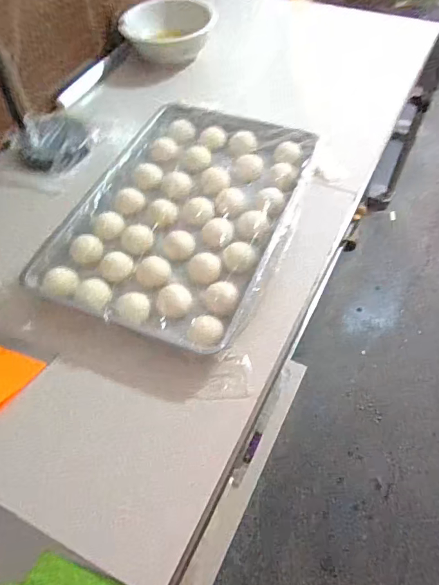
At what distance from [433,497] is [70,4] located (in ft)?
6.148

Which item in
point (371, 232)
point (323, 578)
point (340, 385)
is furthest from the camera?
point (371, 232)

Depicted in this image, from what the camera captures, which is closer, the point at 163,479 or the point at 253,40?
the point at 163,479

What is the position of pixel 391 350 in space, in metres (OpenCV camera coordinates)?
(0.703, 0.241, 1.681)

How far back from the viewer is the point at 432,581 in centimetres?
119.6

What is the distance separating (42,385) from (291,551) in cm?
104.6

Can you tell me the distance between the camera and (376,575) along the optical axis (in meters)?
1.209

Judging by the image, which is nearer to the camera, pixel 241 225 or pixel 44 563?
pixel 44 563

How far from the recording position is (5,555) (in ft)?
2.687

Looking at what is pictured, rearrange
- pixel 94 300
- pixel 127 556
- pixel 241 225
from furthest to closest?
pixel 241 225 → pixel 94 300 → pixel 127 556

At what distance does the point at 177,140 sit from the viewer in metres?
1.015

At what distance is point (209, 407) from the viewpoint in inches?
25.36

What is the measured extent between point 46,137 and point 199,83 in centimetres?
64.1

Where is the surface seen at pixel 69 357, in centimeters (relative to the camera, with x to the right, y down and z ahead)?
(-26.0, 11.4, 71.5)

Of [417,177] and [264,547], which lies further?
[417,177]

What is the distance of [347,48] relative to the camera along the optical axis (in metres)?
1.442

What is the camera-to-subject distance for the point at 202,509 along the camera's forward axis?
562 mm

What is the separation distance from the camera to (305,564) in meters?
1.249

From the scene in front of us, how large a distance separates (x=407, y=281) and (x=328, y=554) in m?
1.255

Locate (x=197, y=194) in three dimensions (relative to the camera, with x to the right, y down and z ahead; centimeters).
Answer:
(-4.7, -21.2, 93.9)

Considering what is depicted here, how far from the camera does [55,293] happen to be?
0.755 metres

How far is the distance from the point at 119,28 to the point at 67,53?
6.55 inches

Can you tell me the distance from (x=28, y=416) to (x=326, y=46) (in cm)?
144.3
